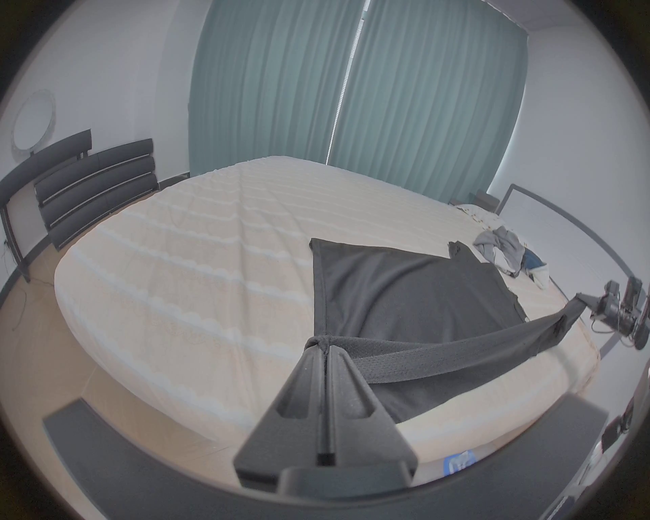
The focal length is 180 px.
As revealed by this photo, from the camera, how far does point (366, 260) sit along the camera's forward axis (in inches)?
12.47

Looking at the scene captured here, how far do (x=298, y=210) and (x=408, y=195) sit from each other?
34.88 inches

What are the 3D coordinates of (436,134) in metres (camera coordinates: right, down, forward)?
(1.005, -1.118, 1.192)

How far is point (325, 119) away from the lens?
4.206ft

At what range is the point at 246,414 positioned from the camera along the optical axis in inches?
4.59

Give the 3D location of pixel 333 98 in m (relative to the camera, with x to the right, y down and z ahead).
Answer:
(0.082, -1.368, 1.163)

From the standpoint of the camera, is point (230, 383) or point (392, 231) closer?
point (230, 383)

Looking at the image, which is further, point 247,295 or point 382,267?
point 382,267

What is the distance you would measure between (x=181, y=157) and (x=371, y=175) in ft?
7.017

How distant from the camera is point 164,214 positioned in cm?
30.0

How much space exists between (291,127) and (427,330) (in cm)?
178.7

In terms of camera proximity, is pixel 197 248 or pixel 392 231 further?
pixel 392 231

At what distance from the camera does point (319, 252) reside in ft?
0.988

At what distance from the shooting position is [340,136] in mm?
1353

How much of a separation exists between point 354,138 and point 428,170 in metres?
0.753

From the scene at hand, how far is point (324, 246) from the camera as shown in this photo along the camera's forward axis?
0.317m

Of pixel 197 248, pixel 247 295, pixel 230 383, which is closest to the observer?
pixel 230 383

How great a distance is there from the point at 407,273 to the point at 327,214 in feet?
0.834

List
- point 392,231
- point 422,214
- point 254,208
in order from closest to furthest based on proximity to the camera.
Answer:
point 254,208 → point 392,231 → point 422,214

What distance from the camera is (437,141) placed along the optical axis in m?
1.226

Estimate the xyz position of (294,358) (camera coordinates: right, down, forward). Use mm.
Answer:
(-32, 103, 168)

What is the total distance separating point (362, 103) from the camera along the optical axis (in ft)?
3.789

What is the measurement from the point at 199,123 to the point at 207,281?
2.245 metres
